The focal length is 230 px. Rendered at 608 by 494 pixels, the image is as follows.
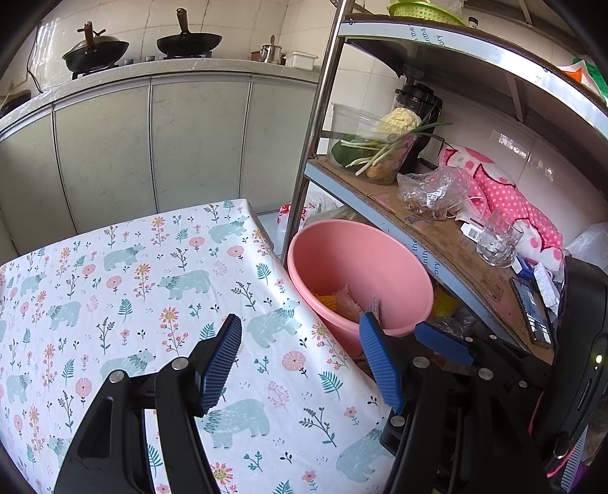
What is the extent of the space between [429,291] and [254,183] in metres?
0.961

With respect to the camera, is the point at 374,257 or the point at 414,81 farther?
the point at 414,81

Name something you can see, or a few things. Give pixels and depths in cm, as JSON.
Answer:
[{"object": "cloth-covered table", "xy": [125, 274], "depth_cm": 23.8}]

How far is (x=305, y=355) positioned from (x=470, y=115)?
0.786m

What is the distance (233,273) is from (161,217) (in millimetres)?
158

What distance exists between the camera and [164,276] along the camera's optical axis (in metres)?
0.253

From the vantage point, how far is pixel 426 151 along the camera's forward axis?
25.10 inches

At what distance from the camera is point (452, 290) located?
1.165 ft

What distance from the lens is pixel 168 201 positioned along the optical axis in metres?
0.857

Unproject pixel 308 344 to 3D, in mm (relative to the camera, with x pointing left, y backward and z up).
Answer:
(-7, -224, -86)

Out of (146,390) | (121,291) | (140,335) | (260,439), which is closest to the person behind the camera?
(146,390)

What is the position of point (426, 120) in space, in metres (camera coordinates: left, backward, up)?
(-0.310, -0.451, 0.344)

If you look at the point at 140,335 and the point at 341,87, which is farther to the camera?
the point at 341,87

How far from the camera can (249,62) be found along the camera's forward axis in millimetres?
641

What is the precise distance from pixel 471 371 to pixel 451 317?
0.653 metres

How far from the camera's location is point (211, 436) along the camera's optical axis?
0.141 meters

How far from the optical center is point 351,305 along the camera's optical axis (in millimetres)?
442

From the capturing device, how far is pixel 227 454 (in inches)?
5.21
